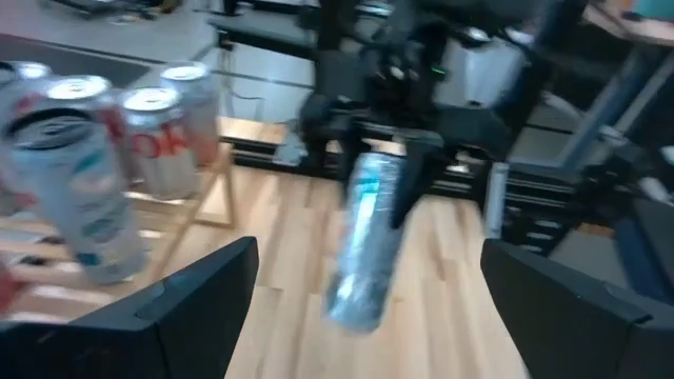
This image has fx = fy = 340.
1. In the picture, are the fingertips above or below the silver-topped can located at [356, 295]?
above
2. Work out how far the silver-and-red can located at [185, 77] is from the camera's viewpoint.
about 388 mm
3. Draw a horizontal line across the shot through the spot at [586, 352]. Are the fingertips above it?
yes
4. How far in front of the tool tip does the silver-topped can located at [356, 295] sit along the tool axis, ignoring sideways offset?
about 148 mm
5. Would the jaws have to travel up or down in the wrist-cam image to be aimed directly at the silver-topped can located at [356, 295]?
down
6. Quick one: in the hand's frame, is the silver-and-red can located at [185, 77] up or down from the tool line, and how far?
up: 47 mm
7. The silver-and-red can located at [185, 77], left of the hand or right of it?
left
